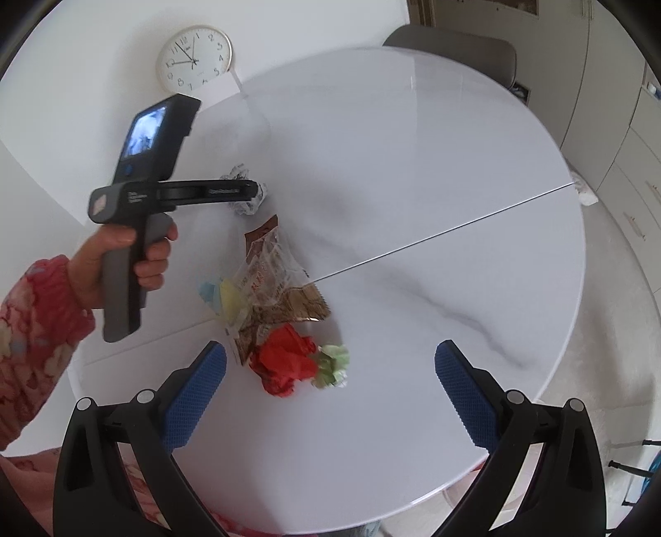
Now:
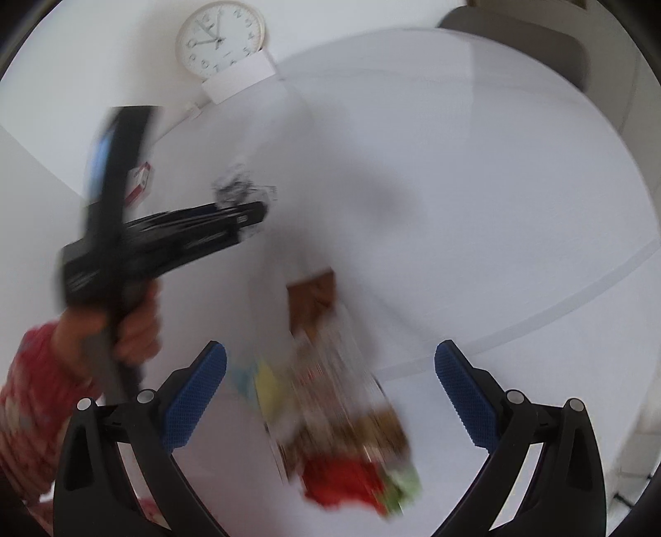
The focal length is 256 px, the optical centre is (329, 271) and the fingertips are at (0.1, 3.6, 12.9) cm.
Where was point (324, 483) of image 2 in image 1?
[266, 347]
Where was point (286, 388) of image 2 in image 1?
[242, 295]
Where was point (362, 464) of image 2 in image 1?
[296, 330]
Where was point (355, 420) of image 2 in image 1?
[287, 293]
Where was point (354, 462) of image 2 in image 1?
[288, 326]
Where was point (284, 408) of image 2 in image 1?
[240, 308]
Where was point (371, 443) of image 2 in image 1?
[301, 309]
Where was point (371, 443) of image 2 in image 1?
[300, 309]
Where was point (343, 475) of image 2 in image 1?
[281, 336]
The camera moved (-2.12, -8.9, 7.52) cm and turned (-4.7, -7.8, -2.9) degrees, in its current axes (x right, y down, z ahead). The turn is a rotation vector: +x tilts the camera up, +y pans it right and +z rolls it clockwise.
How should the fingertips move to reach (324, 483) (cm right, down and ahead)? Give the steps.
Match in image 1: (266, 347)
Lens distortion: too large to triangulate
Depth ≈ 11.7 cm
Right of the camera ≈ -0.3 cm
Down from the camera ≈ 13.1 cm
From the fingertips = (right, down, depth) - fingertips = (-0.3, 13.1, 11.7) - (0.1, 3.6, 12.9) = (-0.4, 9.5, -1.2) cm
Between the fingers? no
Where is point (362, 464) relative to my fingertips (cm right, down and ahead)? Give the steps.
Match in image 1: (296, 330)
Lens distortion: too large to triangulate
Depth ≈ 11.8 cm
Right of the camera ≈ 2.0 cm
Down from the camera ≈ 11.4 cm
From the fingertips = (right, down, depth) - fingertips = (2.0, 11.4, 11.8) - (0.1, 3.6, 12.9) = (1.9, 7.8, -1.1) cm
Between the fingers? no
